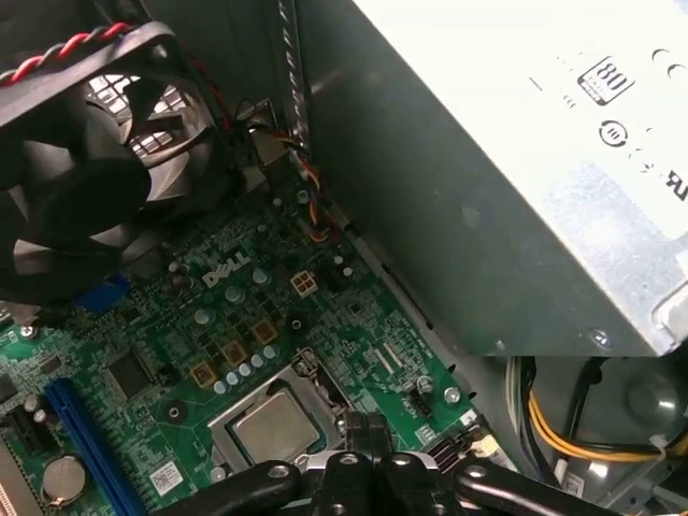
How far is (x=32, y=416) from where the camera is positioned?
20.4 centimetres

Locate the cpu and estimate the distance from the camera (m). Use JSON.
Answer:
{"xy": [275, 423], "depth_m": 0.207}

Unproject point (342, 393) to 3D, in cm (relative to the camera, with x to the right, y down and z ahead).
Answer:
(-0.1, 6.6, 21.3)

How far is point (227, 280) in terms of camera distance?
0.227 meters

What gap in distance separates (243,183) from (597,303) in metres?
0.136

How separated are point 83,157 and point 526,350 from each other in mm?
147

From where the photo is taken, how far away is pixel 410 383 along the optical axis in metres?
0.219

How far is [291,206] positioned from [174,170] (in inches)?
3.11

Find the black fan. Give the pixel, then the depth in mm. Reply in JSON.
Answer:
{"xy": [74, 172], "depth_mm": 118}

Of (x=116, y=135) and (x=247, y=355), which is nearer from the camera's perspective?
(x=116, y=135)

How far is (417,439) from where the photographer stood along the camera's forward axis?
0.699ft

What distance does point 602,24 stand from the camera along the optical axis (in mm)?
98

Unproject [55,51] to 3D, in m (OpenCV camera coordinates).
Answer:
(-0.058, -0.043, 0.085)

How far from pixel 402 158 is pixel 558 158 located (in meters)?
0.050

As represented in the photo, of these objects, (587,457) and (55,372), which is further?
(55,372)

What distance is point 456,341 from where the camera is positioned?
8.15 inches

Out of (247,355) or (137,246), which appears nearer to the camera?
(137,246)

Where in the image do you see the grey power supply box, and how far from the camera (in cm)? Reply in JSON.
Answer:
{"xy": [517, 183], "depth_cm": 9.0}

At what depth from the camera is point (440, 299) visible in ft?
0.614

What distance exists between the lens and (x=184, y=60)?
10.5 cm
